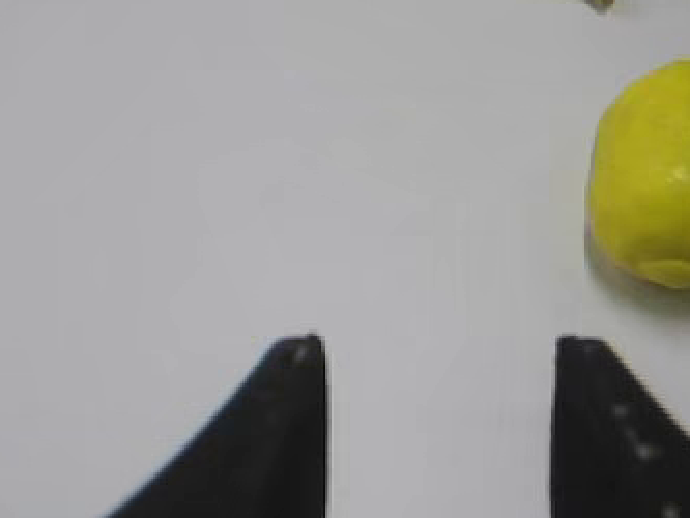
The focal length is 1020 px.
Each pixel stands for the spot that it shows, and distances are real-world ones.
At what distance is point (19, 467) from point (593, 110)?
246 mm

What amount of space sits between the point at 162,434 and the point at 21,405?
0.05 m

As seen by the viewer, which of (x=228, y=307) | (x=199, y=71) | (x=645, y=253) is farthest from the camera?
(x=199, y=71)

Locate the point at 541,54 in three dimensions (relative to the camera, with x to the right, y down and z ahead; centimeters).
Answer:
(8.3, -8.6, 41.9)

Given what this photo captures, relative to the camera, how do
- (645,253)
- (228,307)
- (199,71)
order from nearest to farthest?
(645,253) → (228,307) → (199,71)

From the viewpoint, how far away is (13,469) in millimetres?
360

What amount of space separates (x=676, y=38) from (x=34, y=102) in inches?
10.81

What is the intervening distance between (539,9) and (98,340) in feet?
0.74

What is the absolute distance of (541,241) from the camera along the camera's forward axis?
1.225 feet

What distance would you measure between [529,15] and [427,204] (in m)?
0.11

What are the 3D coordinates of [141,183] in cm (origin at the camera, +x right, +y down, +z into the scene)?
(-8.1, -3.1, 41.3)

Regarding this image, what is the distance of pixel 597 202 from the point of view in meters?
0.34

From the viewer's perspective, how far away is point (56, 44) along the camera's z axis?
0.46 meters

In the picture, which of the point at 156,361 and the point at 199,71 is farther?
the point at 199,71

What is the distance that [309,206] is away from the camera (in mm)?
397

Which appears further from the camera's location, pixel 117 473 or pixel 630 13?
pixel 630 13

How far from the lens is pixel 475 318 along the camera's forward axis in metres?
0.36

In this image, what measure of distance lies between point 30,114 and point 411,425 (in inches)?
8.44

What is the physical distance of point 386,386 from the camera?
35.5 centimetres

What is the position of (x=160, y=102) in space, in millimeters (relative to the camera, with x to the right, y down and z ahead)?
(-78, -66, 434)

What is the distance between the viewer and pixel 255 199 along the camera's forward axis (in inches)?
15.80

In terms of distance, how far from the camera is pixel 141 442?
0.36 meters

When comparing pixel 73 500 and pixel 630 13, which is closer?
pixel 73 500
